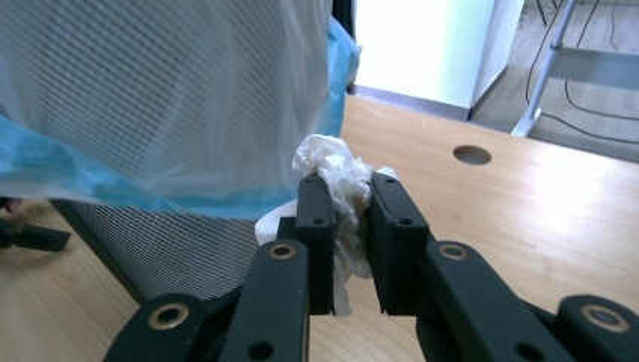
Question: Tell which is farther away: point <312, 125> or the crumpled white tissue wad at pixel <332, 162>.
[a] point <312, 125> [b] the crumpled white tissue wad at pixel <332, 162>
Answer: [a]

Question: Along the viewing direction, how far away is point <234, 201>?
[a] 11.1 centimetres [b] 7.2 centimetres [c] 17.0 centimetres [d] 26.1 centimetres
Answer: [c]

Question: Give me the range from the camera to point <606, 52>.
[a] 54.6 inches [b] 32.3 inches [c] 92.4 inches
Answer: [a]

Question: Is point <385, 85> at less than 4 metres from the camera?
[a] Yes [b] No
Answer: [a]

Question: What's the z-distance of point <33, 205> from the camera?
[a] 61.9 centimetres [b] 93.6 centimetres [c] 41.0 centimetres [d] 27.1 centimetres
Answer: [c]

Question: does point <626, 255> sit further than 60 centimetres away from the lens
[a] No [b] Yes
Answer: [a]

